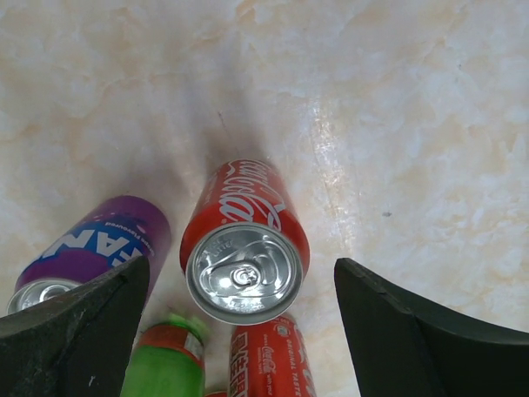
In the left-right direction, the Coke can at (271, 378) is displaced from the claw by 0.018m right.
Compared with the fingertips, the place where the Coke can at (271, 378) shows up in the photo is lower.
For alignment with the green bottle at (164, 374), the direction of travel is left.
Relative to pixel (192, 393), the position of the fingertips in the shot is higher.
